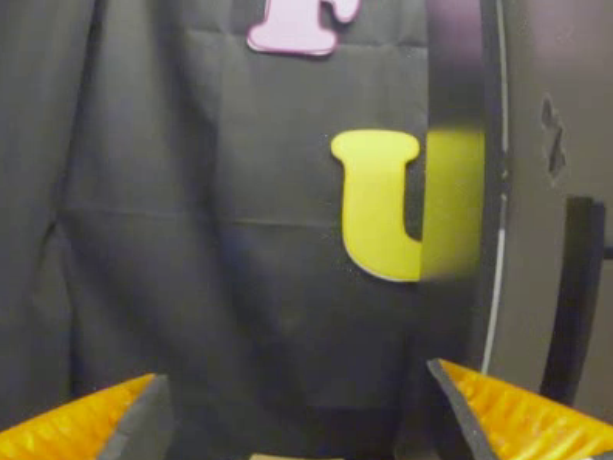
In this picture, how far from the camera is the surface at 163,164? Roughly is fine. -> ~80 cm
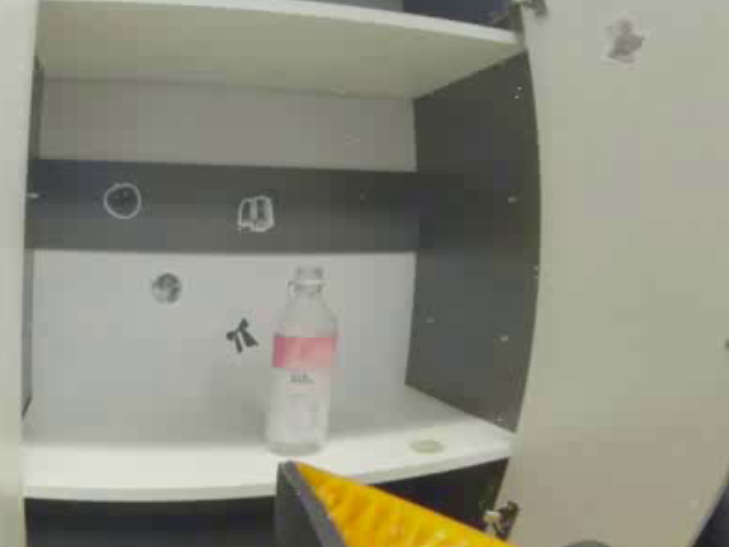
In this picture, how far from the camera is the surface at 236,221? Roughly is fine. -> ~69 cm
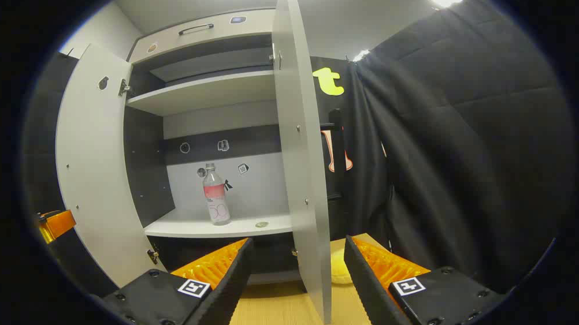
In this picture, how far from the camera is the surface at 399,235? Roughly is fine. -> ~86 cm
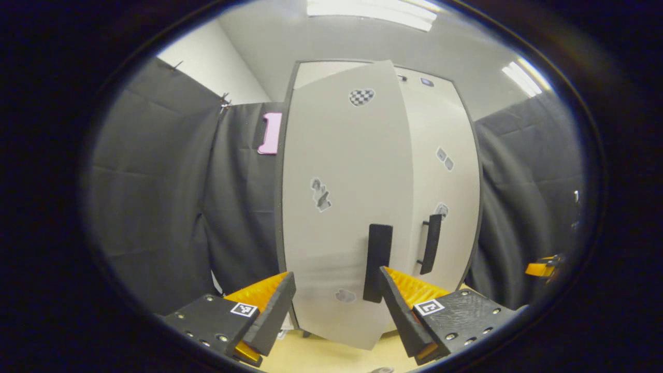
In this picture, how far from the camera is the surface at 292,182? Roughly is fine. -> ~32 cm
